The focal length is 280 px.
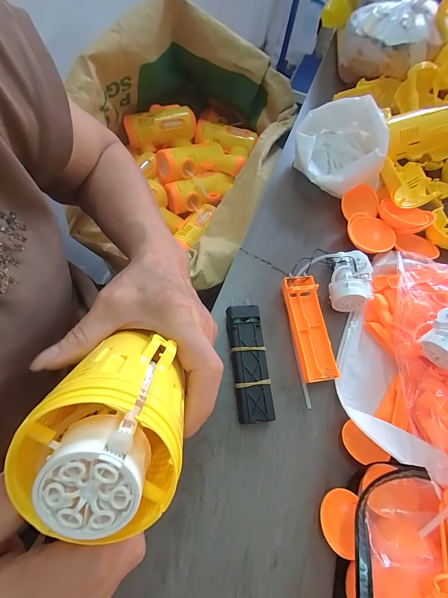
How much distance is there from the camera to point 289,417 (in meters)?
0.264

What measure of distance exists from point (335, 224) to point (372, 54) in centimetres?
29.6

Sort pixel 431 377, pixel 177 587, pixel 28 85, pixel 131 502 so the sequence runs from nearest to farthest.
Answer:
1. pixel 131 502
2. pixel 28 85
3. pixel 177 587
4. pixel 431 377

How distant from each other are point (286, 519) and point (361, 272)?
0.812 ft

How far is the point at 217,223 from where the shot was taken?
0.431 metres

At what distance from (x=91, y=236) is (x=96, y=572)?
1.128 ft

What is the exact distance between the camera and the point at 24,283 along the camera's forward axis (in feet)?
0.594

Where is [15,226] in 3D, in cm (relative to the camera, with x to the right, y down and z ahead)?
(-13.8, -4.8, 18.1)

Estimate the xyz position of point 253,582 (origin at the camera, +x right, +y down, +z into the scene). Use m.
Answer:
(0.023, 0.219, 0.211)

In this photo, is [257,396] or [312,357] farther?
[312,357]

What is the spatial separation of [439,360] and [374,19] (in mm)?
516

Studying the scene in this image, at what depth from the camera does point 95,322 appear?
16.8 cm

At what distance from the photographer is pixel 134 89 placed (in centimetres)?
50.4

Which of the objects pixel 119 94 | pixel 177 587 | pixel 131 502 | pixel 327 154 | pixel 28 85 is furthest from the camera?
pixel 119 94

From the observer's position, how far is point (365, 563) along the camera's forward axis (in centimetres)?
18.6

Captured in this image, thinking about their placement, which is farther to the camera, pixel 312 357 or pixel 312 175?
pixel 312 175

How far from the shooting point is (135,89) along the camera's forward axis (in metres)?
0.504

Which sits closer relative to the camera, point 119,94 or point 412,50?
point 412,50

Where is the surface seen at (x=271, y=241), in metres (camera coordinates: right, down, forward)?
(0.059, -0.071, 0.345)

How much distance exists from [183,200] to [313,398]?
409 mm

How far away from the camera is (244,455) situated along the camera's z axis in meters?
0.247

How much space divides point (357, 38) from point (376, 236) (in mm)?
338

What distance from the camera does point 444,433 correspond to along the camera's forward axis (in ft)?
0.722
